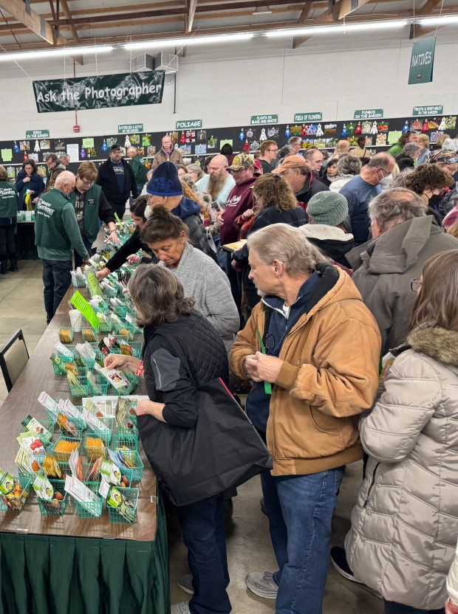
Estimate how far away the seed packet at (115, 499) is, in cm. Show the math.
Edge pixels: (102, 480), (133, 523)
Actual size: about 18.9 cm
Apparent size = sqrt((133 - 102)^2 + (523 - 480)^2) = 53 px
Focal length: about 460 px
Distance from the camera = focal length * actual size / apparent size = 460 * 18.9 / 53 = 164.0 cm
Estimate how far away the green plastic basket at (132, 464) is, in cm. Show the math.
Edge pixels: (126, 448), (139, 483)
Actual size: about 14.8 cm
Apparent size = sqrt((139 - 126)^2 + (483 - 448)^2) = 37 px
Distance from the camera = focal length * actual size / apparent size = 460 * 14.8 / 37 = 184.0 cm
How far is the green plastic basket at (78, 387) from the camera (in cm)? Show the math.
Edge pixels: (68, 387), (89, 387)
Actual size: about 10.6 cm
Apparent size = 89 - 68 = 21 px
Distance from the camera = focal length * actual size / apparent size = 460 * 10.6 / 21 = 232.2 cm
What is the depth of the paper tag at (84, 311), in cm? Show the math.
Edge pixels: (71, 297), (99, 326)
Actual size: about 25.3 cm
Apparent size = sqrt((99 - 71)^2 + (326 - 297)^2) = 40 px
Distance from the camera = focal length * actual size / apparent size = 460 * 25.3 / 40 = 290.9 cm
